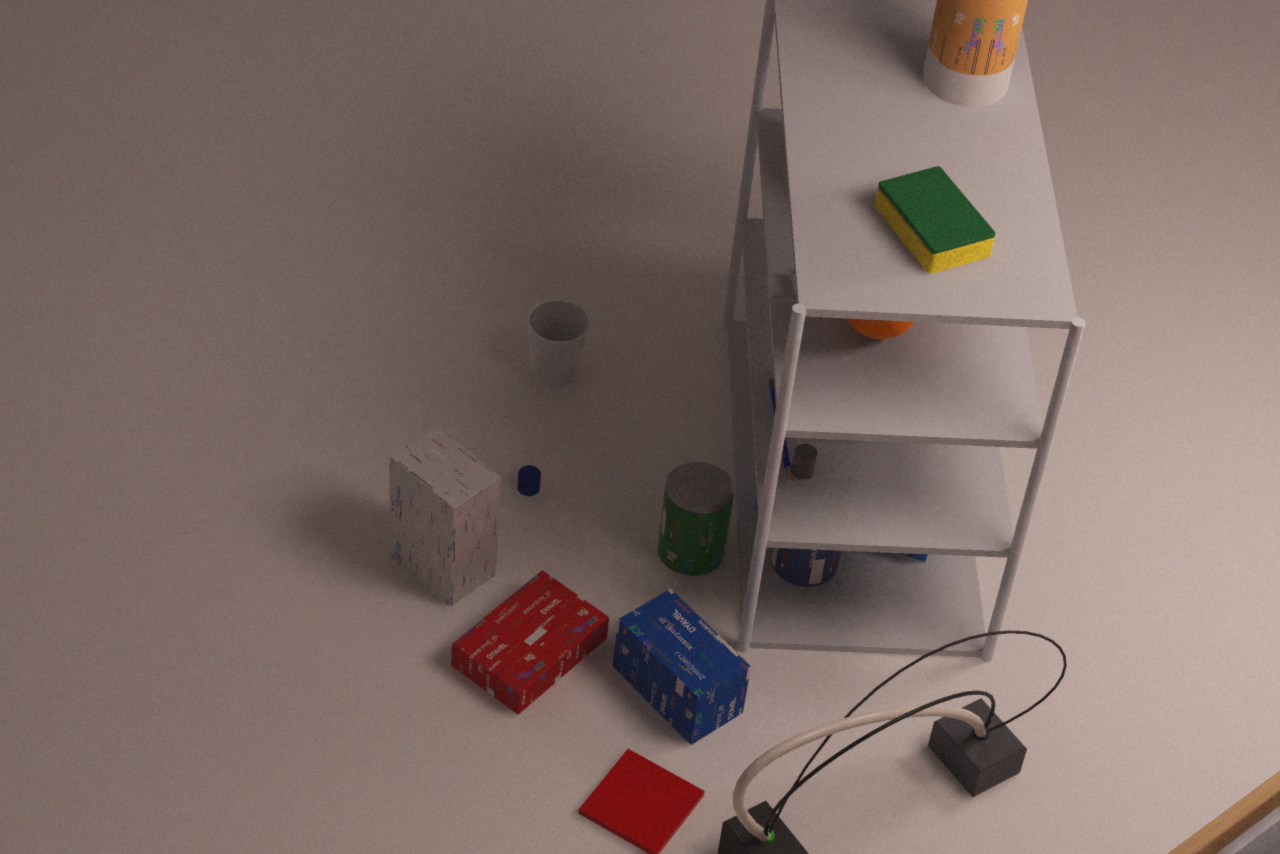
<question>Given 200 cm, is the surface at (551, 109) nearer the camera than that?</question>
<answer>no</answer>
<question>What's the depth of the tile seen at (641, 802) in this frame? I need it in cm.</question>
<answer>255 cm</answer>
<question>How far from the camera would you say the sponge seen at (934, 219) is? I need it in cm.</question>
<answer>241 cm</answer>
